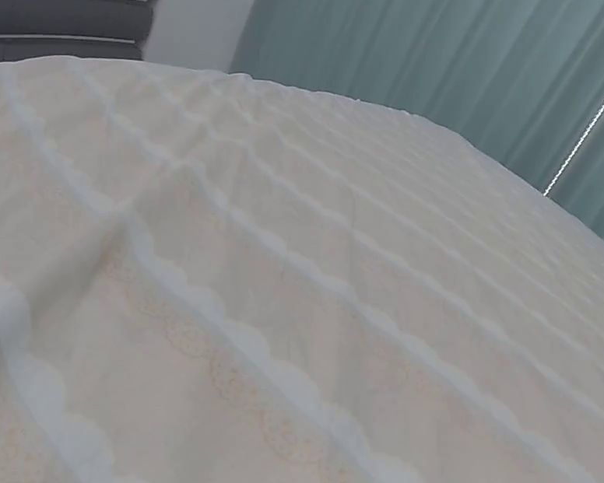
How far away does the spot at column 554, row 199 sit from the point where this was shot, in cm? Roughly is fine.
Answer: 126
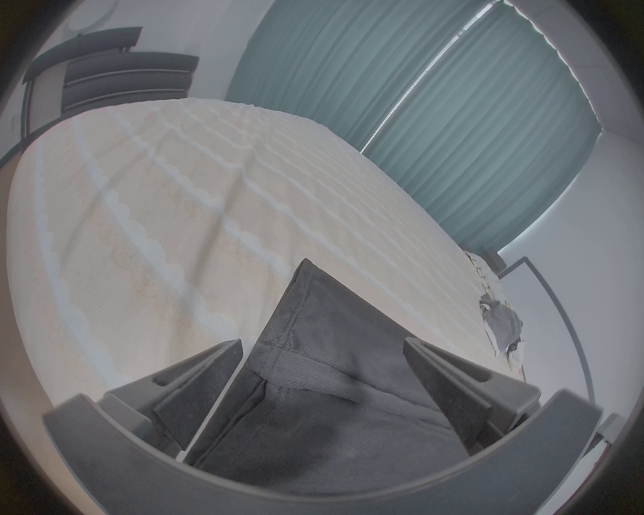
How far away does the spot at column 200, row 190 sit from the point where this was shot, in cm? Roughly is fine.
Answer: 16
